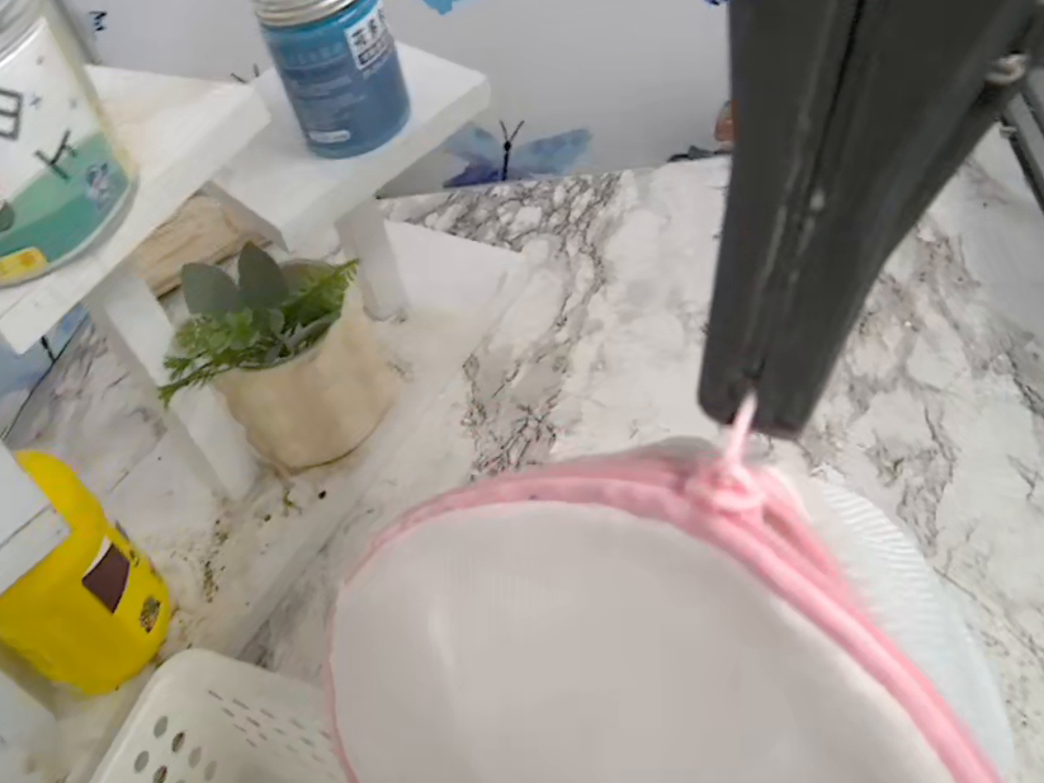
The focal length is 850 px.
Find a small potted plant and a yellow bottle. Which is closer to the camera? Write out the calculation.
Small potted plant: pixel (300, 371), depth: about 46.9 cm
Yellow bottle: pixel (80, 619), depth: about 40.8 cm
Depths: 40.8 < 46.9
Answer: yellow bottle
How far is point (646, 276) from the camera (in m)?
0.592
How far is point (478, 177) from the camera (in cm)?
77.2
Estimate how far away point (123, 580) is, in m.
0.429
